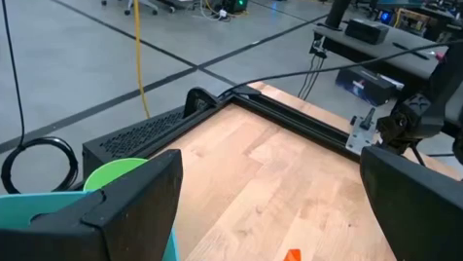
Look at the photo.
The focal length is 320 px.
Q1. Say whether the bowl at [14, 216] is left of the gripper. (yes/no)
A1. yes

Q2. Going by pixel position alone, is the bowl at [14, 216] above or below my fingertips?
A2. below

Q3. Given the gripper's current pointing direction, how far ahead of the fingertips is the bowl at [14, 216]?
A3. 4.9 in

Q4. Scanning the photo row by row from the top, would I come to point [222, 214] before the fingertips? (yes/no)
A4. no

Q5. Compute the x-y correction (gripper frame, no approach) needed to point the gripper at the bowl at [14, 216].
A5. 8.2 in left / 5.1 in down

